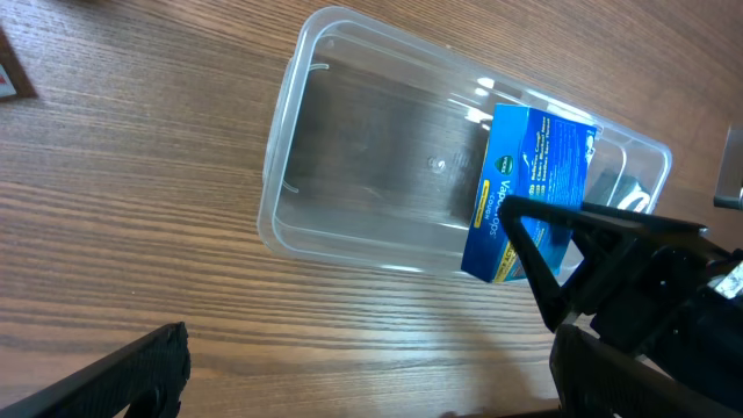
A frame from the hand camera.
> how much sideways and how much vertical for the gripper to target the blue box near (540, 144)
(Unit: centimeters)
10.2 cm right, then 0.7 cm up
> Would a 11 cm advance of the TCP along its approach vector fall short of the blue box? True or false?
true
